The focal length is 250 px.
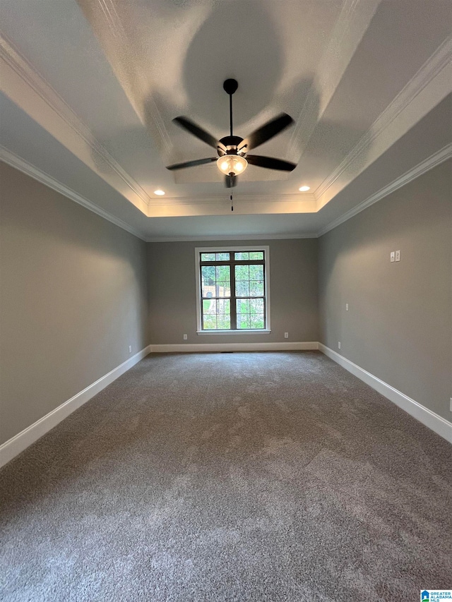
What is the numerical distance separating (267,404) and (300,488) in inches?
50.1

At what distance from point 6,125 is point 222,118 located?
5.49 feet

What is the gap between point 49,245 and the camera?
8.36ft

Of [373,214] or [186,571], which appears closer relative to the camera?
[186,571]

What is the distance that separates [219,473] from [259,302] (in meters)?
4.16

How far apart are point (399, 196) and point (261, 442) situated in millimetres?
2886

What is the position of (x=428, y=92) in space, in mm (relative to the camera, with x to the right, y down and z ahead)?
(1317, -1361, 1659)

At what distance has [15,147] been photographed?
200cm

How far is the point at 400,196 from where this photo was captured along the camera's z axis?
108 inches

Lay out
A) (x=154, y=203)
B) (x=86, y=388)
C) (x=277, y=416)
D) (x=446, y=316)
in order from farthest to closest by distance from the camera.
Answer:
(x=154, y=203), (x=86, y=388), (x=277, y=416), (x=446, y=316)

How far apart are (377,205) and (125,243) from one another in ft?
12.6

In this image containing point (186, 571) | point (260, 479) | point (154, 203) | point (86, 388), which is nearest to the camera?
point (186, 571)

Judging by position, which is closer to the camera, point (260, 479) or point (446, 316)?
point (260, 479)

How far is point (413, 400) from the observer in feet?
8.54

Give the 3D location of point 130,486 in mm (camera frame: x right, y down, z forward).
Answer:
(-644, 1250, 1716)

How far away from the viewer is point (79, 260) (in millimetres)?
3049

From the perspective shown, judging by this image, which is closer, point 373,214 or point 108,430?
point 108,430

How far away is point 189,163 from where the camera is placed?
2.29 metres

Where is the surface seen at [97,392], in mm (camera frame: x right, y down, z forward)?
(-1698, 1207, 3377)

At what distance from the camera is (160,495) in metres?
1.64

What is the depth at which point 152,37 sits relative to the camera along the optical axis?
1612mm

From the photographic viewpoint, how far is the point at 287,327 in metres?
5.53

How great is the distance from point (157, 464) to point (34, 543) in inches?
30.5
